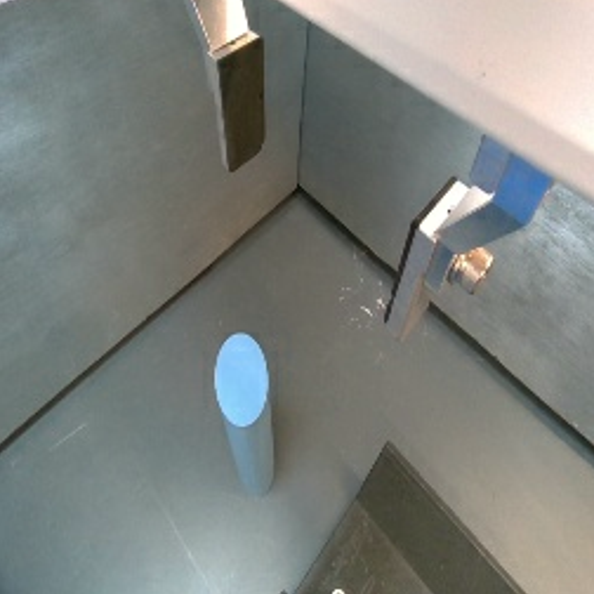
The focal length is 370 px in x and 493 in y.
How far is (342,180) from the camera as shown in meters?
0.381

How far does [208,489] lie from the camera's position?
0.881 ft

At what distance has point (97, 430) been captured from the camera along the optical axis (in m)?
0.287

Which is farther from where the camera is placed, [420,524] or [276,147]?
[276,147]

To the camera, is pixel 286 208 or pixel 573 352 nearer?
pixel 573 352

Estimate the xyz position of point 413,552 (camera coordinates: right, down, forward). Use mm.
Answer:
(76, 125, 241)

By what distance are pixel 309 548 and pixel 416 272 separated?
198 millimetres

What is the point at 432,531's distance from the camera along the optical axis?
9.19 inches

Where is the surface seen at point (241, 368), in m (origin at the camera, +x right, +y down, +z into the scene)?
(-0.030, 0.030, 0.202)

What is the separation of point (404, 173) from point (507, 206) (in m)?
0.276

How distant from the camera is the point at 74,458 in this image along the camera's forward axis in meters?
0.277

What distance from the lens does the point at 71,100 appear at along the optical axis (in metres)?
0.291

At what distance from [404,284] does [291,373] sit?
207mm

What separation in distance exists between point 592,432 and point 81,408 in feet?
1.304

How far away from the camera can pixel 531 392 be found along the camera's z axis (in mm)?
308

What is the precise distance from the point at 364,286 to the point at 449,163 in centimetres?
11.0

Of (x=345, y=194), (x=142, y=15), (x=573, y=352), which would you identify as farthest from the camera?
(x=345, y=194)

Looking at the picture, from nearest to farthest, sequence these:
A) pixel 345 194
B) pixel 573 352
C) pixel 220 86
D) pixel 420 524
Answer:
pixel 220 86 → pixel 420 524 → pixel 573 352 → pixel 345 194

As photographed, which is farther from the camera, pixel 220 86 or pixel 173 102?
pixel 173 102

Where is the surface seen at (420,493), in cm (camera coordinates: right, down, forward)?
(7.9, 9.5, 23.6)

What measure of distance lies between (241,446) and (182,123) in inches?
9.32

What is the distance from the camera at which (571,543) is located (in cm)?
25.6

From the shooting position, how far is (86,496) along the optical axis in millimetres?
265
